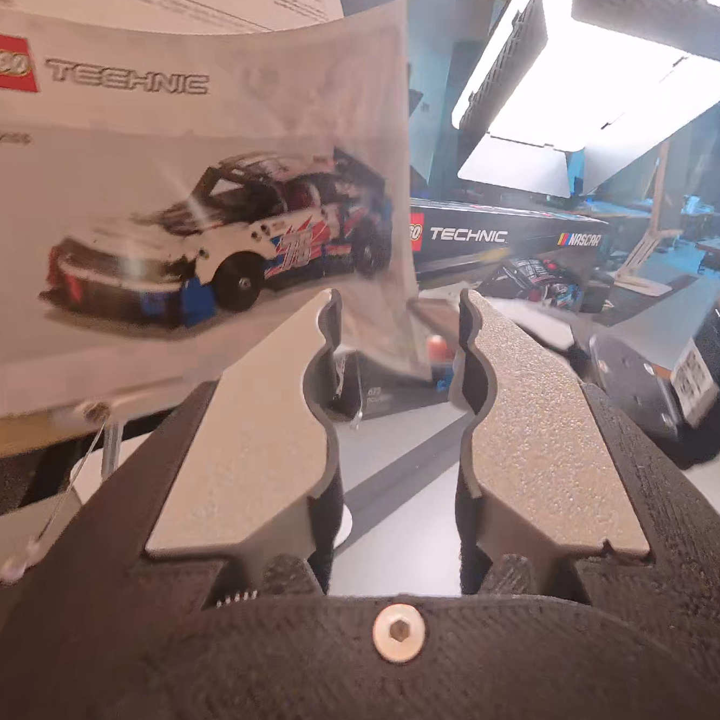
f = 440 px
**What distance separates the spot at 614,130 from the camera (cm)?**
53 cm

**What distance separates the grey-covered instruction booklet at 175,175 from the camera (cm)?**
27 cm

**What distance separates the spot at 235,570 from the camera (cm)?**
7 cm

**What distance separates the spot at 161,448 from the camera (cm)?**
8 cm

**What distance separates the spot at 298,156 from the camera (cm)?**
29 cm

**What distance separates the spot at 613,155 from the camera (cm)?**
53 cm

